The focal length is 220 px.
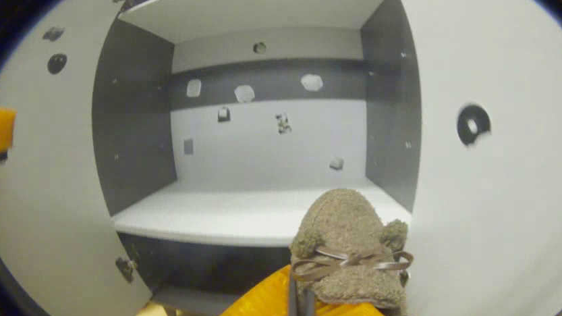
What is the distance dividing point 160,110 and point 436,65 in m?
0.556

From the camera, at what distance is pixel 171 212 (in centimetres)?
33.0

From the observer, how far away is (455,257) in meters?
0.144

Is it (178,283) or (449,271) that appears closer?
(449,271)

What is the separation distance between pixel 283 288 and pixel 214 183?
1.588 feet

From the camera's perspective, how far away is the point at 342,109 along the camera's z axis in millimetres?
494

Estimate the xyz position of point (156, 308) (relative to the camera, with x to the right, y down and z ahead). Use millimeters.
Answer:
(-321, 397, 333)

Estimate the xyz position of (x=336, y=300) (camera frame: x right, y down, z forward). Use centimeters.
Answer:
(2.7, 8.2, 8.5)

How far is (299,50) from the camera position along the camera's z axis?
1.542ft

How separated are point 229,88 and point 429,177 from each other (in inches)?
18.63

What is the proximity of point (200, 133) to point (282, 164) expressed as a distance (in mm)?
231

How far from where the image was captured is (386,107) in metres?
0.368

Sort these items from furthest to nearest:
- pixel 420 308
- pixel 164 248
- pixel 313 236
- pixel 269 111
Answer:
1. pixel 269 111
2. pixel 164 248
3. pixel 420 308
4. pixel 313 236

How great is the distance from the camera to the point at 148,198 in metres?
0.404

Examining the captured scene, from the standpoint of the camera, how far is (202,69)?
49.2cm

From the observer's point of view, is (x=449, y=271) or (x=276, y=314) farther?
(x=449, y=271)

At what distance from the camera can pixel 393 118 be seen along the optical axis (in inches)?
13.28
